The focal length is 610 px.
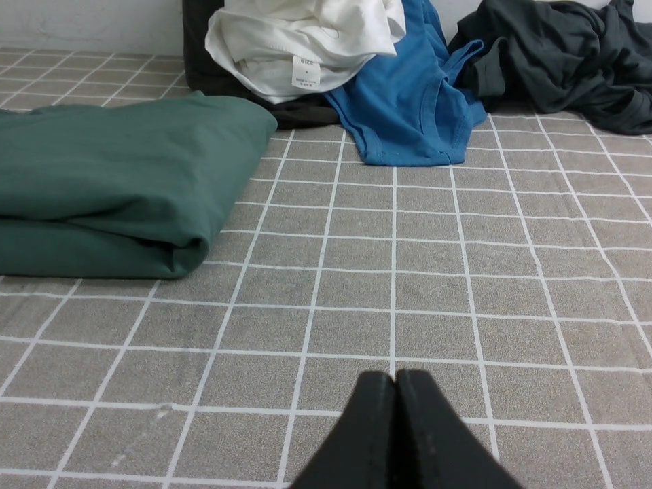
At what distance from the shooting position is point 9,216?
37.1 cm

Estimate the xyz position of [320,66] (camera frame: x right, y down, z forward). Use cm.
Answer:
(-0.5, -15.6, 54.8)

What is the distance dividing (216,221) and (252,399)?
0.411ft

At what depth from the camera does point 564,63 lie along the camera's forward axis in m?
0.57

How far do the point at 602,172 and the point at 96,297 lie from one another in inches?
15.68

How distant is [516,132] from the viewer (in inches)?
22.42

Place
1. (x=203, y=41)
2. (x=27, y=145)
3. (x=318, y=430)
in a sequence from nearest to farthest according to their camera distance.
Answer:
(x=318, y=430)
(x=27, y=145)
(x=203, y=41)

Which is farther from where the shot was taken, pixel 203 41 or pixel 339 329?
pixel 203 41

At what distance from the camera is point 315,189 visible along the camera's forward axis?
47.4cm

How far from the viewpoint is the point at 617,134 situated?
0.56m

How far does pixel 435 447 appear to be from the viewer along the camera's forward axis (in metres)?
0.08

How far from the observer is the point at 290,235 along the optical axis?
42.1 centimetres

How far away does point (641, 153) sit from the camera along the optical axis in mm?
530

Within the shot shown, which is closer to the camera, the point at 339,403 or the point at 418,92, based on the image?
the point at 339,403

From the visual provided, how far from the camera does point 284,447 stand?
0.28 m

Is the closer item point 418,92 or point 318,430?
point 318,430

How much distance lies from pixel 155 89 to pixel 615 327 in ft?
1.58

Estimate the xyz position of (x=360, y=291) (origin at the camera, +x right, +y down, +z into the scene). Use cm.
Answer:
(2.1, 2.8, 37.1)

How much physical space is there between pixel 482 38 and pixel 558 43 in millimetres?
72

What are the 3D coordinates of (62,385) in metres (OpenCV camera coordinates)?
(-0.127, 0.069, 0.310)

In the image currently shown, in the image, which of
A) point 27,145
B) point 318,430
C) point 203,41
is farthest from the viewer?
point 203,41

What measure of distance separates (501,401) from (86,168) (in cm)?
27.8

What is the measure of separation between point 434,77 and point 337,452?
1.686ft
